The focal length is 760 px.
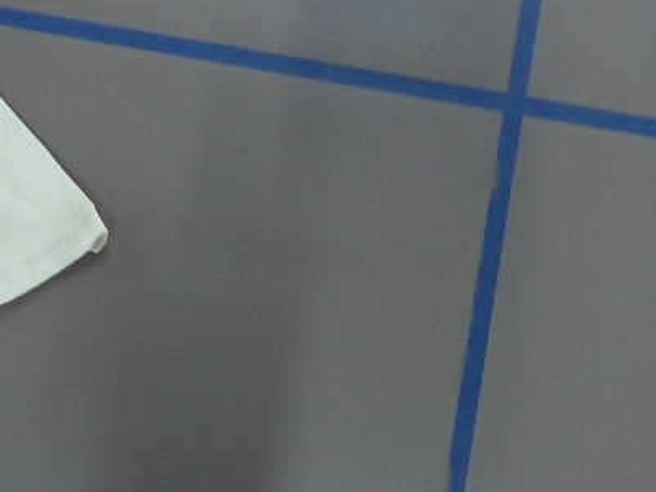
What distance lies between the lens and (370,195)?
0.384 m

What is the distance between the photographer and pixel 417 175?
1.265 ft

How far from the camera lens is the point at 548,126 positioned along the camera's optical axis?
1.275 feet

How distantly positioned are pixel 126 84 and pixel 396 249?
0.536ft

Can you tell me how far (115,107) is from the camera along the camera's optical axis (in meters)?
0.385

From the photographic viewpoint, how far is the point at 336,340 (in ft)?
1.245

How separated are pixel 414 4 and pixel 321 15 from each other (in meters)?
0.049

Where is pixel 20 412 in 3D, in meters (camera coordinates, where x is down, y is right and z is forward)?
(0.083, -0.153, 0.374)

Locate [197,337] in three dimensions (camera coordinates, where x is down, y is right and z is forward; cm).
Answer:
(4.6, -6.6, 37.8)

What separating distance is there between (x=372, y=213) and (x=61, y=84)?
17.5 cm

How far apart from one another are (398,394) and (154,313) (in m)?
0.128

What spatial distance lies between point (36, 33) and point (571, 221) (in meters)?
0.292

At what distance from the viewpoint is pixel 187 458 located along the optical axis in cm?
37.4

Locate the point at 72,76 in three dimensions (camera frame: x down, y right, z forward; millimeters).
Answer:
(-89, -133, 386)

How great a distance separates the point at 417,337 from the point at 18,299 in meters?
0.202

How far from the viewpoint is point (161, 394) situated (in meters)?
0.376

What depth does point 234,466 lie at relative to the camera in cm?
37.5

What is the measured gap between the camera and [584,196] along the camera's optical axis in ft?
1.268
